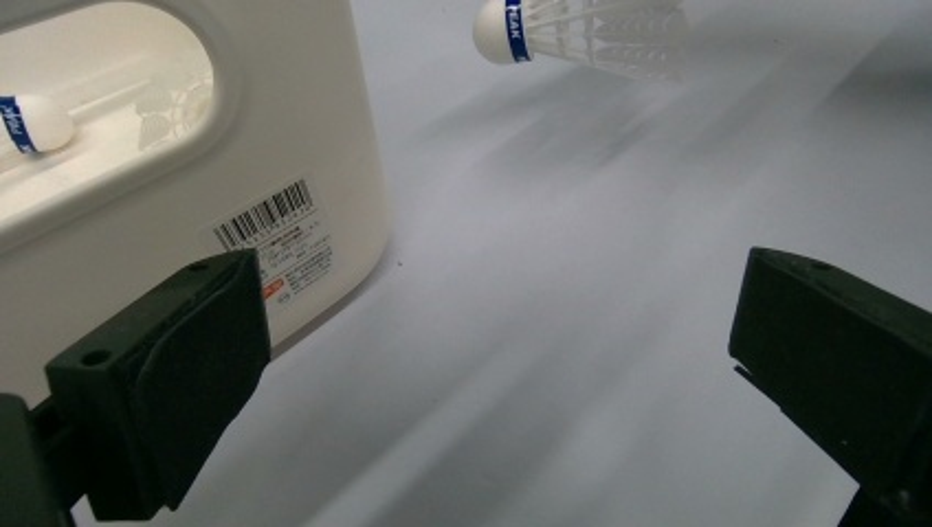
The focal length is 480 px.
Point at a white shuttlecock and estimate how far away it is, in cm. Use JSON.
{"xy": [616, 36], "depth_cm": 16.7}
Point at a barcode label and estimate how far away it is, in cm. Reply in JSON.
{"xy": [289, 203], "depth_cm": 11.9}
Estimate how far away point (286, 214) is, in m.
0.121
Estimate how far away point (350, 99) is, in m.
0.122
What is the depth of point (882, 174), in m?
0.195
